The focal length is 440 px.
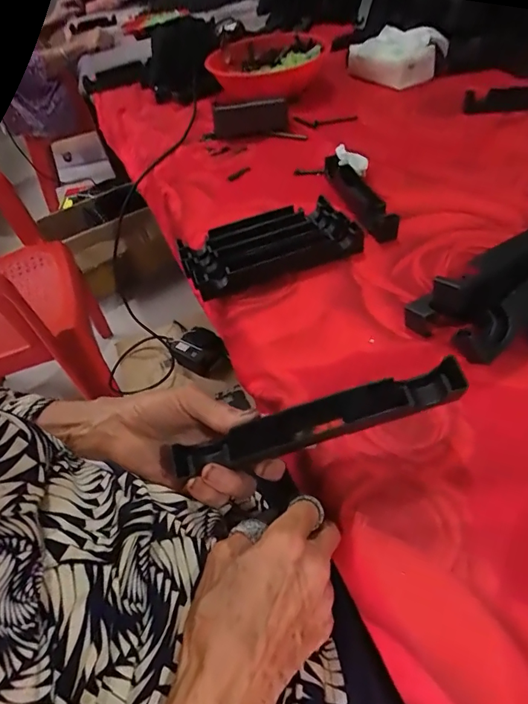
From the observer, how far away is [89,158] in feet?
6.451

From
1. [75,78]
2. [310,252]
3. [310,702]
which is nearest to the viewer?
[310,702]

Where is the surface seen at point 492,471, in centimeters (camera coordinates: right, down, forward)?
(15.7, 8.3, 30.6)

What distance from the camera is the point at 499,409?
13.51 inches

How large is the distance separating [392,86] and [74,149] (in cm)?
158.5

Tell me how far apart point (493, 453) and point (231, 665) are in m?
0.218

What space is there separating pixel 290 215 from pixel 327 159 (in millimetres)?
136

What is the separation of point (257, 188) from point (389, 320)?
32.5 cm

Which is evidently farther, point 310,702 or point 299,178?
point 299,178

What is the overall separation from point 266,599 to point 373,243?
0.414 m

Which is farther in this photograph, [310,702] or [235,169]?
[235,169]

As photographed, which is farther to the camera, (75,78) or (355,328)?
(75,78)

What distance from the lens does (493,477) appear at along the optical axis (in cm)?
30.4

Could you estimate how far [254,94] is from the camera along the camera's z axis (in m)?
0.802

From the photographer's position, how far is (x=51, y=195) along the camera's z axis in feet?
5.316

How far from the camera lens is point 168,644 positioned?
242 millimetres

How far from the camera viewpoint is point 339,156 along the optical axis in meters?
0.612

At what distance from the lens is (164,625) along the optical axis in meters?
0.247

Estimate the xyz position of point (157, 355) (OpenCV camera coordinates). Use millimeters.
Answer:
(-213, 8, 891)

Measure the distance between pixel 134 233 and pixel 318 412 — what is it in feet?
3.717

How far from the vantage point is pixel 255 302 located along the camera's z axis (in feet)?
1.594

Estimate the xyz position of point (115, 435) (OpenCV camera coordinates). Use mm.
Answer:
(-109, 62, 327)

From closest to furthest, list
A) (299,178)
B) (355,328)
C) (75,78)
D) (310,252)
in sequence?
(355,328)
(310,252)
(299,178)
(75,78)
